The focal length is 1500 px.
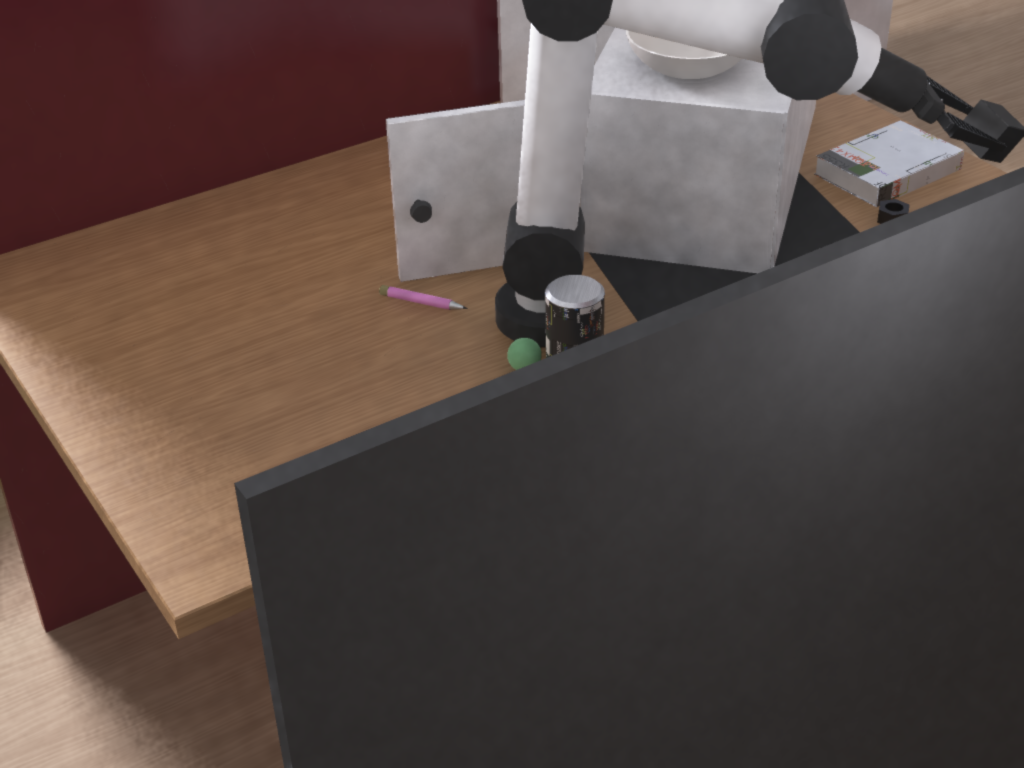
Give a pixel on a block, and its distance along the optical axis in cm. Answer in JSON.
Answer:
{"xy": [995, 128], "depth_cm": 162.4}

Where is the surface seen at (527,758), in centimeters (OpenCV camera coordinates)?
(1.4, 33.7, 135.1)

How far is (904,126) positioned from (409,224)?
2.532 ft

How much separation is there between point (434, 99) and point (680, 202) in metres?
0.54

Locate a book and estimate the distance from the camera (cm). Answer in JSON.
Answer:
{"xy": [889, 163], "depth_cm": 207.2}

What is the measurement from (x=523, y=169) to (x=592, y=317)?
188mm

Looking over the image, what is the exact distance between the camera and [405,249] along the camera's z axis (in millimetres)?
1882

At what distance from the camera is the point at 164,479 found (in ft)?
5.28

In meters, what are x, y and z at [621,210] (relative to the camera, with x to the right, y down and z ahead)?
(0.139, -0.220, 1.909)

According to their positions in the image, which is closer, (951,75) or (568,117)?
(568,117)

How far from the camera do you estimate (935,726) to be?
1.79 meters

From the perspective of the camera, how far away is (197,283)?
1.92 meters

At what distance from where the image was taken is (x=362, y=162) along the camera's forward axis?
7.132ft

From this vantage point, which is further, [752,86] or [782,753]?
[752,86]

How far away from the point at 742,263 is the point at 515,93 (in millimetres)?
545

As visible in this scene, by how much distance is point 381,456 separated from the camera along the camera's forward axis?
106.2 cm

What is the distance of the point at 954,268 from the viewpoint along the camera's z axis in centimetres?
133.8

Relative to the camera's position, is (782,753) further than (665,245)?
No

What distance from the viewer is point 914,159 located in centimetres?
208.0
